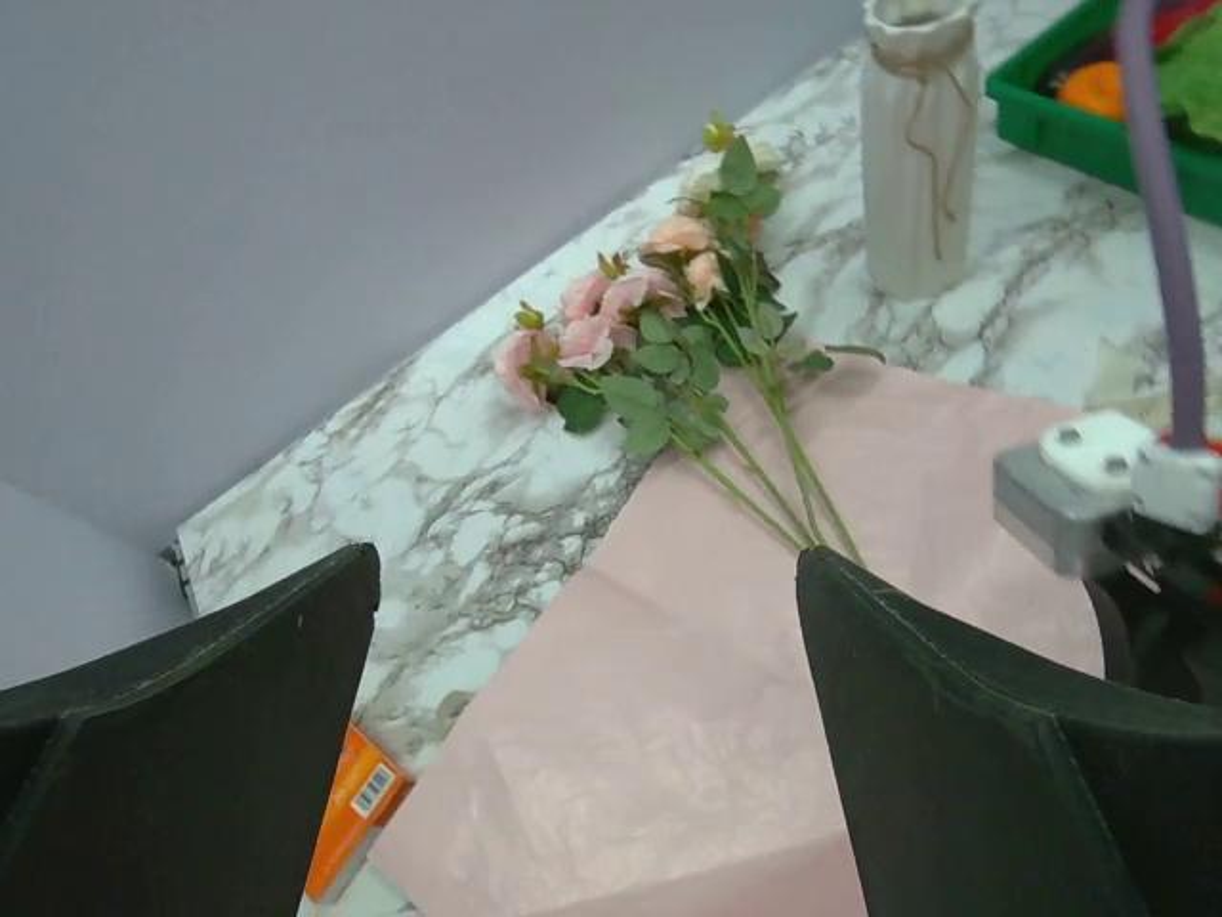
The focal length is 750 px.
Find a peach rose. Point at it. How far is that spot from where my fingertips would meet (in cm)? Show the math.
Where the fingertips would meet: at (583, 562), depth ≈ 14.9 cm
Peach rose: at (524, 344), depth ≈ 68.1 cm
Forward = object depth - fingertip depth = 68.1 - 14.9 = 53.2 cm
Right of the fingertips ≈ -7.7 cm
Down from the fingertips ≈ -13.0 cm
Straight-line distance = √(forward² + right² + down²) = √(53.2² + (-7.7)² + (-13.0)²) = 55.3 cm
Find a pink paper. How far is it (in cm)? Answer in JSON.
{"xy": [638, 768], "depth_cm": 51.7}
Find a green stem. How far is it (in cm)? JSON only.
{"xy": [711, 469], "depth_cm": 61.0}
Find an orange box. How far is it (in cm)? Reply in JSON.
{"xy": [371, 788], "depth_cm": 54.5}
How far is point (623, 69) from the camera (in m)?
0.741
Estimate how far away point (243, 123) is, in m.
0.589
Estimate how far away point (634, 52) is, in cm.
73.5
